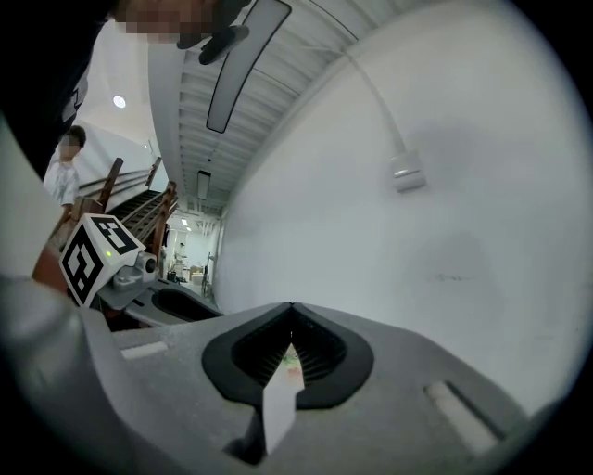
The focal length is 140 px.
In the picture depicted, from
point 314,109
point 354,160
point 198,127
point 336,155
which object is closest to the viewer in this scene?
point 354,160

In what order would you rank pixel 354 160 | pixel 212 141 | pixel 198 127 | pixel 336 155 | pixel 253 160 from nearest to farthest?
pixel 354 160
pixel 336 155
pixel 198 127
pixel 212 141
pixel 253 160

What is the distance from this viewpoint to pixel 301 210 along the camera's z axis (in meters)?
0.667

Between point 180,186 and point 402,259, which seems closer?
point 402,259

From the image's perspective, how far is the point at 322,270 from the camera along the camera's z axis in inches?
19.37

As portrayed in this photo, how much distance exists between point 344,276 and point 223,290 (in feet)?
7.509

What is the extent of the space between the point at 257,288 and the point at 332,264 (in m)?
0.720

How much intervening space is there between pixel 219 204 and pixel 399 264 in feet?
12.354

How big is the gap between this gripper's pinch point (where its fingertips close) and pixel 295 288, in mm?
536

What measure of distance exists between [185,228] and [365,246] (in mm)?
4611

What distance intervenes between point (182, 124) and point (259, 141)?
3.321ft

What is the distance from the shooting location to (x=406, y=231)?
279 mm

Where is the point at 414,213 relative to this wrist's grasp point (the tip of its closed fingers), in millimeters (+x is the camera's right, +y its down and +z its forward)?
(304, -106, 159)

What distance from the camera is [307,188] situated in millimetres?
655

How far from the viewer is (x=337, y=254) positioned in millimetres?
448

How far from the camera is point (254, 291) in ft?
3.346

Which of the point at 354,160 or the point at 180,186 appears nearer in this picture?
the point at 354,160

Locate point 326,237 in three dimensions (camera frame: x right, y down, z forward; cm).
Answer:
(13.2, 0.8, 50.4)

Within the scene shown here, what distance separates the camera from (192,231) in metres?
3.681

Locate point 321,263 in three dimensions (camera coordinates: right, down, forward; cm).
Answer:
(11.3, 10.5, 50.4)

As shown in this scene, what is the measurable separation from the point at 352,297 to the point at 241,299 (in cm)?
122.2

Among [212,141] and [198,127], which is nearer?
[198,127]

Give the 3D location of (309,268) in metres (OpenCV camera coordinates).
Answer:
(0.074, 0.134, 0.555)

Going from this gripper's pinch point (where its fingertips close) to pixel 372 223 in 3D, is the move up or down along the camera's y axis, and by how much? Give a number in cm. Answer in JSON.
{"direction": "up", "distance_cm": 8.9}

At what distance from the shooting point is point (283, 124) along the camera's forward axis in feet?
3.696

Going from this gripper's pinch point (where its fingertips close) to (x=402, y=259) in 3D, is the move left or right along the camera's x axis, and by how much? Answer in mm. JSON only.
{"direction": "right", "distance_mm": 276}

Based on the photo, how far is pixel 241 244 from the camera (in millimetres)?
1536
